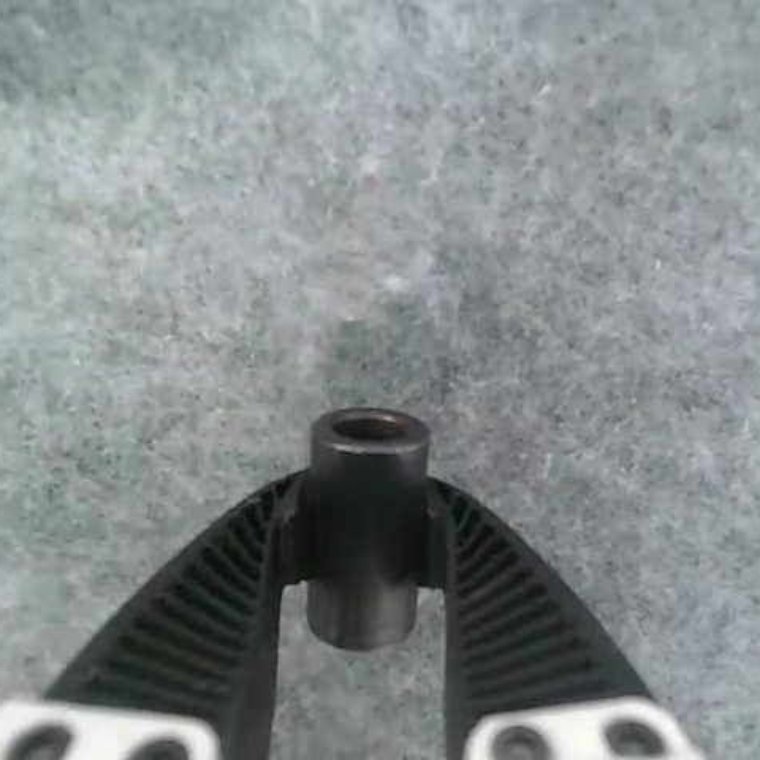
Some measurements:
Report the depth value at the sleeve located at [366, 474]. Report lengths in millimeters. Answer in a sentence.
The sleeve located at [366, 474] sits 109 millimeters from the camera.
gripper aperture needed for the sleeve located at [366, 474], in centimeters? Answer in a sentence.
The breadth of the sleeve located at [366, 474] is about 2.2 centimeters.
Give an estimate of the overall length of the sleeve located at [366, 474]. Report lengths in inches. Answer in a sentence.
From one end to the other, the sleeve located at [366, 474] is roughly 1.6 inches.
